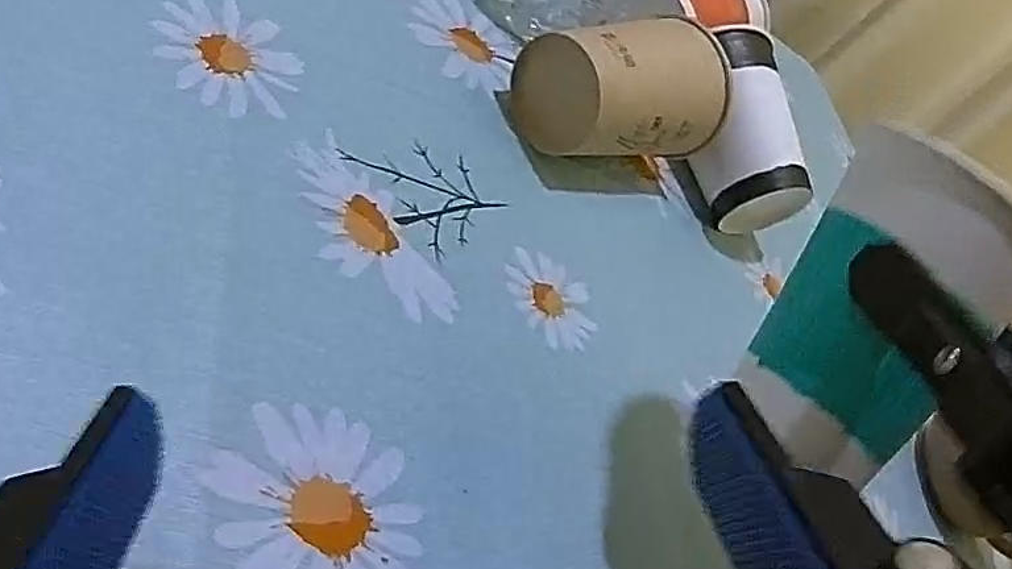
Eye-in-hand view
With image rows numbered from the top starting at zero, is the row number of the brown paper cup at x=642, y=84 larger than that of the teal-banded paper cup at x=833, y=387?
No
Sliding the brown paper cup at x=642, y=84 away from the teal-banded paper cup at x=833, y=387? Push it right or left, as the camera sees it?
Left
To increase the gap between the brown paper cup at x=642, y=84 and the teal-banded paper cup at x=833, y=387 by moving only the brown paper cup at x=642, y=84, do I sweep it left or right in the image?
Left
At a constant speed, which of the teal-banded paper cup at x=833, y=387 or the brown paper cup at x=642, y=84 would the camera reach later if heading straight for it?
The brown paper cup
